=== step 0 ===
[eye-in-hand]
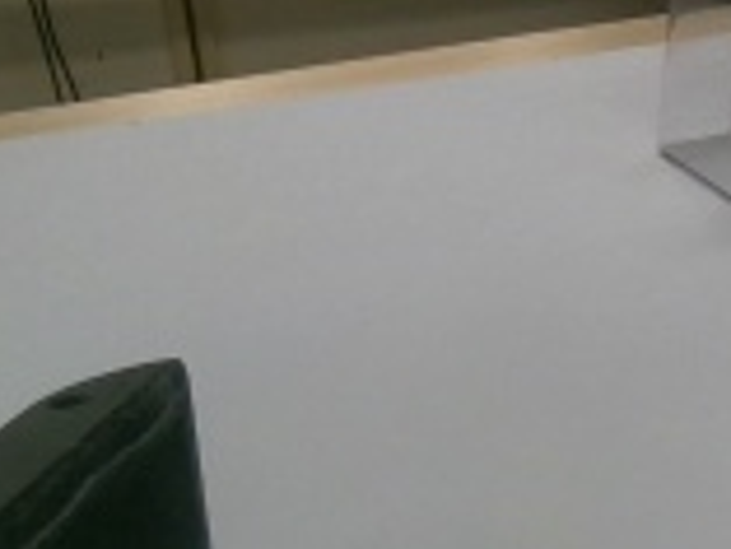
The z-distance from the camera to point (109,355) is 0.300m.
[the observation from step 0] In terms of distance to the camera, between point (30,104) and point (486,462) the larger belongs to point (30,104).
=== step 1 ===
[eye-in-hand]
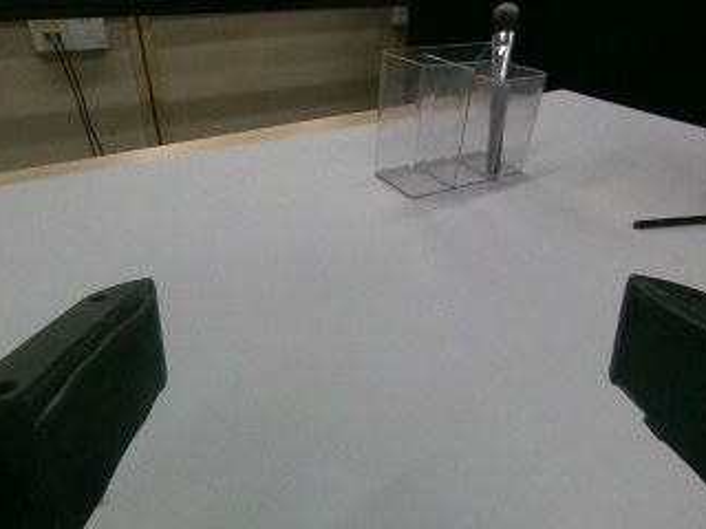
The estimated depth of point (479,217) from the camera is 0.359m.
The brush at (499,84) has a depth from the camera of 0.362m.
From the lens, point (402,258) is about 0.307m away.
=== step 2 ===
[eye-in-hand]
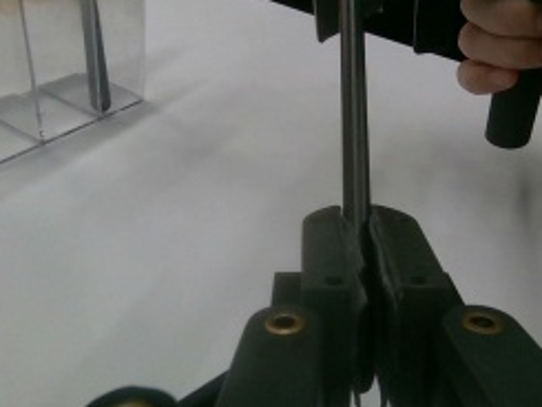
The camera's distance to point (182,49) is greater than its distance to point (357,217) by 0.302m.
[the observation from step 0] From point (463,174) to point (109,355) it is 0.154m.
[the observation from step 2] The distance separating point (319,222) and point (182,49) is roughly 0.345m.
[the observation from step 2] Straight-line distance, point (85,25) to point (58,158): 0.072m.
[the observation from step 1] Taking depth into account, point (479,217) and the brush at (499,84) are 0.101m apart.
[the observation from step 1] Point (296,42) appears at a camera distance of 1.560m.
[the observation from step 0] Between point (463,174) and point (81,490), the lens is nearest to point (81,490).
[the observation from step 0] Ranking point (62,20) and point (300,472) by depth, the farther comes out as point (62,20).
